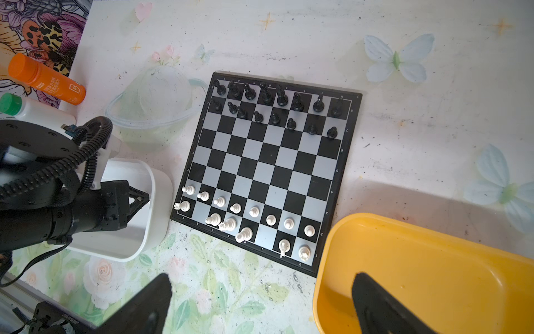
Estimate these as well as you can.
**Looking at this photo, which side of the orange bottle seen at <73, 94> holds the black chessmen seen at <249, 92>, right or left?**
right

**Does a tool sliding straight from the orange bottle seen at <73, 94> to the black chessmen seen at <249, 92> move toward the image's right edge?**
yes

